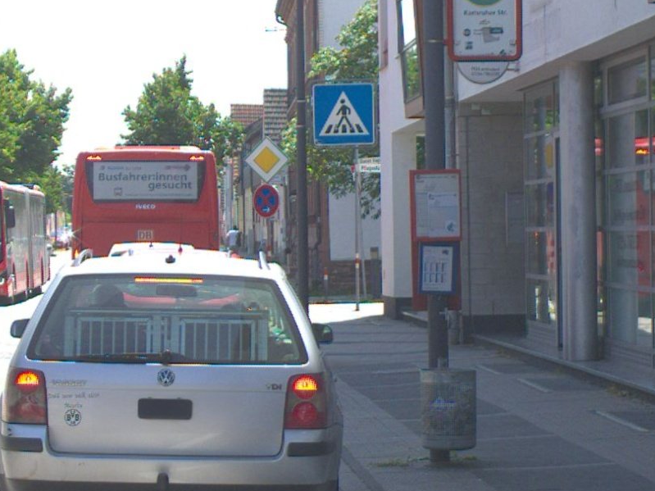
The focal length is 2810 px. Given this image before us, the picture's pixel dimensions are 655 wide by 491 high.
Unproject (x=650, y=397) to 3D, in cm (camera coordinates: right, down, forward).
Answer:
(276, 130, 2418)

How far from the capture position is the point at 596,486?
16849 millimetres

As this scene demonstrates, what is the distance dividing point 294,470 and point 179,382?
2.23 feet

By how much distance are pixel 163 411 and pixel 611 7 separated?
45.8 feet

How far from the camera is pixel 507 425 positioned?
2225 centimetres

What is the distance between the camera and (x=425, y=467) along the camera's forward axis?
18349mm

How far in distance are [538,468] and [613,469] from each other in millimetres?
530

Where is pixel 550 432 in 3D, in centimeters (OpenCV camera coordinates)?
(167, 139, 2108)

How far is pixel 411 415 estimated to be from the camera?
2364 centimetres

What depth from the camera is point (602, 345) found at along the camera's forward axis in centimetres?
2858

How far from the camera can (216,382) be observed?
13033 mm

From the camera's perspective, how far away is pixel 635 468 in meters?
17.9

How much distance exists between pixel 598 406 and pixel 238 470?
10.5 metres

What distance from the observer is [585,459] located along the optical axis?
18.6 m

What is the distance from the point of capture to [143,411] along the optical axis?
13.1 meters

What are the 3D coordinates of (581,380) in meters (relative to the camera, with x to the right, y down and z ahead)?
(2.42, 1.28, 26.94)
